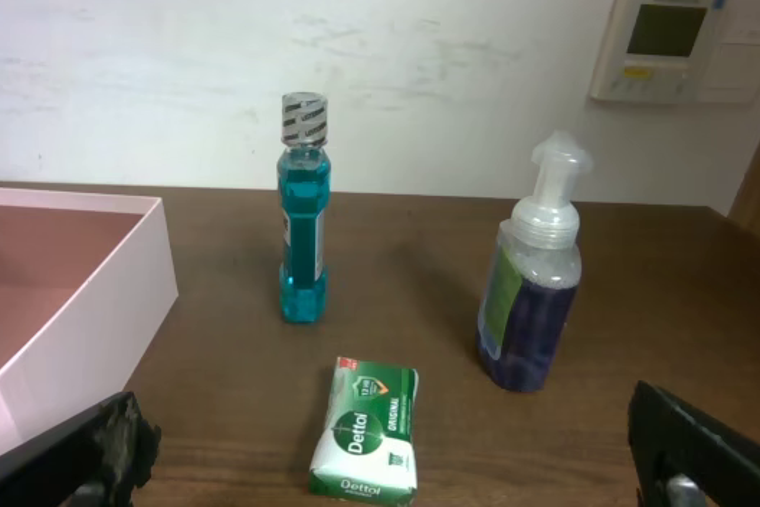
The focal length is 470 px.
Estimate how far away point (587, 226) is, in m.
0.590
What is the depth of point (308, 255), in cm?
35.4
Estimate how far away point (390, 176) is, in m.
0.626
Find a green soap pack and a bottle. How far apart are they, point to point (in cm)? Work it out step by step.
Green soap pack: at (363, 464), depth ~ 24.3 cm
Bottle: at (536, 271), depth ~ 29.5 cm
Offset in the image plane ~ 14.6 cm
Depth offset = 29.5 - 24.3 = 5.2 cm
Total distance = sqrt(offset in the image plane**2 + depth offset**2) = sqrt(14.6**2 + 5.2**2) = 15.5 cm
